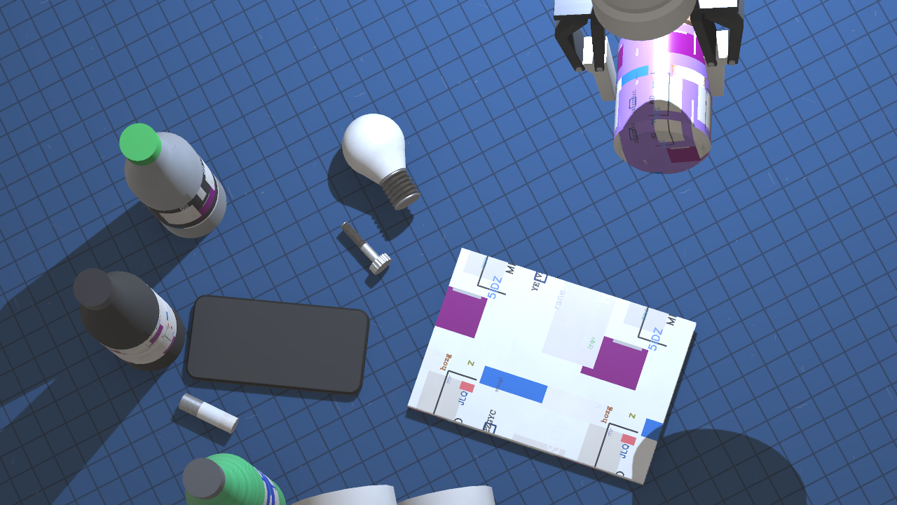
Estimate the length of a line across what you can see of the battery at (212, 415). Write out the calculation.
Physical size ≈ 5.2 cm
Edge pixels: (181, 400), (236, 426)
Size in pixels = sqrt((236 - 181)^2 + (426 - 400)^2) = 61 px
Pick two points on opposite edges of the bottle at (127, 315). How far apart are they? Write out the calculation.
Physical size ≈ 5.9 cm
Edge pixels: (102, 344), (151, 289)
Size in pixels = sqrt((151 - 102)^2 + (344 - 289)^2) = 74 px
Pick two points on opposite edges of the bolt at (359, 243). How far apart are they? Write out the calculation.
Physical size ≈ 5.4 cm
Edge pixels: (341, 225), (384, 268)
Size in pixels = sqrt((384 - 341)^2 + (268 - 225)^2) = 61 px
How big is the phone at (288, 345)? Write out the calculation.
Physical size ≈ 15.0 cm
Edge pixels: (190, 336), (366, 353)
Size in pixels = sqrt((366 - 190)^2 + (353 - 336)^2) = 177 px
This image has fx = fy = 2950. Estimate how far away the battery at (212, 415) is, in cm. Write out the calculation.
Distance = focal length * physical size / size in pixels = 2950 * 5.2 / 61 = 251.5 cm
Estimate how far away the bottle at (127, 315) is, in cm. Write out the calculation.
Distance = focal length * physical size / size in pixels = 2950 * 5.9 / 74 = 235.2 cm
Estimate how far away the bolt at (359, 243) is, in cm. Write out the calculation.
Distance = focal length * physical size / size in pixels = 2950 * 5.4 / 61 = 261.1 cm
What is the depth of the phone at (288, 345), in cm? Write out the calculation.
Distance = focal length * physical size / size in pixels = 2950 * 15.0 / 177 = 250.0 cm
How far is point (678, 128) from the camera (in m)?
2.12
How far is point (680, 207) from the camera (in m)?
2.47
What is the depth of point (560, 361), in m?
2.44
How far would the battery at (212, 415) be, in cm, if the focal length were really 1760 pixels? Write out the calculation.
Distance = focal length * physical size / size in pixels = 1760 * 5.2 / 61 = 150.0 cm
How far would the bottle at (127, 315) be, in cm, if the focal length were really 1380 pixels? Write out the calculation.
Distance = focal length * physical size / size in pixels = 1380 * 5.9 / 74 = 110.0 cm
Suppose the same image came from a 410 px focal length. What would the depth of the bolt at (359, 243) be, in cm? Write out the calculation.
Distance = focal length * physical size / size in pixels = 410 * 5.4 / 61 = 36.3 cm
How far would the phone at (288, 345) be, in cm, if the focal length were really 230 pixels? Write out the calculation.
Distance = focal length * physical size / size in pixels = 230 * 15.0 / 177 = 19.5 cm
